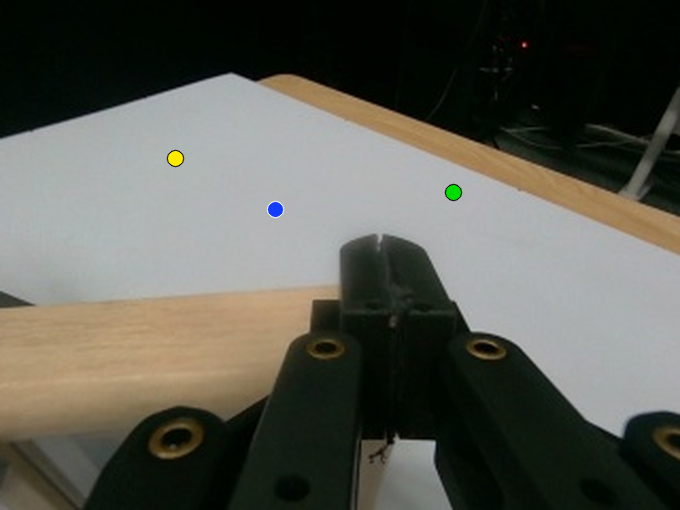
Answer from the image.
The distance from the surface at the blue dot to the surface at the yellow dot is 127 mm.
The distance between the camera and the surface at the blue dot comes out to 366 mm.
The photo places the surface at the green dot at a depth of 397 mm.
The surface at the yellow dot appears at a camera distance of 423 mm.
